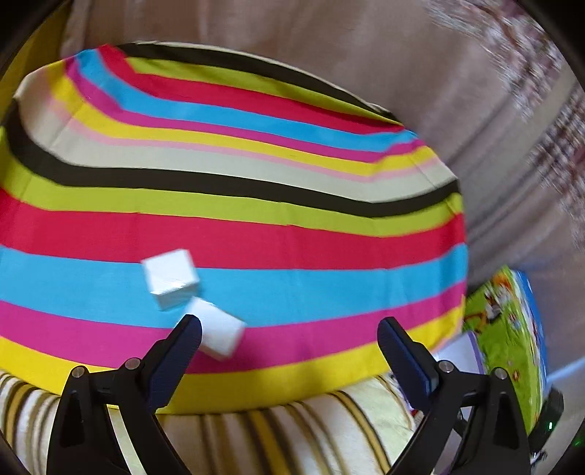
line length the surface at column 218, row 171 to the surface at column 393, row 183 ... 375 millimeters
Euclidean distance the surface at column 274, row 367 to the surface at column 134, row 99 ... 536 millimeters
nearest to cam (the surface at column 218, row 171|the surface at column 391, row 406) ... the surface at column 391, row 406
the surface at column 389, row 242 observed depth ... 379 millimeters
